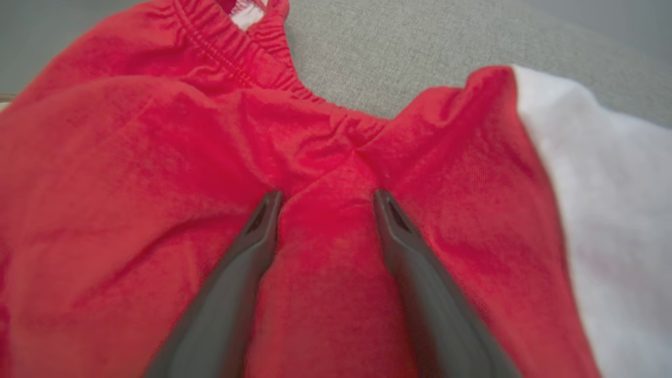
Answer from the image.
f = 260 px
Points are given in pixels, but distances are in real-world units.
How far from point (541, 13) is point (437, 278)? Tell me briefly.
approx 6.5 inches
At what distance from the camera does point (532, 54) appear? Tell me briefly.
Looks like 4.8 inches.
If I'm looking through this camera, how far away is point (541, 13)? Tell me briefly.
I'd estimate 5.5 inches.
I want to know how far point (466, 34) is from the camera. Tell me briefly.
I'd say 5.2 inches.
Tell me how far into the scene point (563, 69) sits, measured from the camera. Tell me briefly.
Around 4.7 inches.
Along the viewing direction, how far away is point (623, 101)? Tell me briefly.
It's 4.5 inches away.
